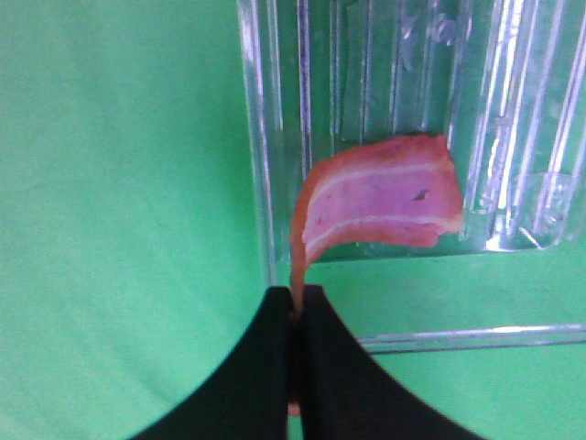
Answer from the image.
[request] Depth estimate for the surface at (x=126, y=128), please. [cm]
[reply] 17.3 centimeters.
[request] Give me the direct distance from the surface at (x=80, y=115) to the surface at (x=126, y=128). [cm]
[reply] 1.7 centimeters.
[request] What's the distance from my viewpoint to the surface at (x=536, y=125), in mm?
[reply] 176 millimeters.
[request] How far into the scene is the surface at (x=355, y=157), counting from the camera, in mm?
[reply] 176 millimeters.
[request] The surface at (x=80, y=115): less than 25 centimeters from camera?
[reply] Yes.
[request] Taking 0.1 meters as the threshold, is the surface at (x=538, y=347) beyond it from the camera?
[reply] Yes.
